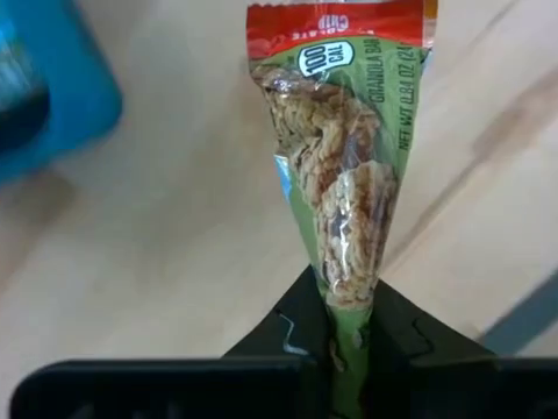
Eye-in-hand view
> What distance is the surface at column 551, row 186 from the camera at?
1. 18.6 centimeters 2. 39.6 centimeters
1
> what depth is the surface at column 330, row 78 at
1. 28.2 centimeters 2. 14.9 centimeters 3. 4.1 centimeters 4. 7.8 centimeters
4
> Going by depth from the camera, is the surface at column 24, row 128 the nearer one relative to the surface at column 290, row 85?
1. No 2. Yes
1
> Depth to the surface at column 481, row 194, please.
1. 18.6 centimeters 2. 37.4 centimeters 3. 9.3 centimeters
1
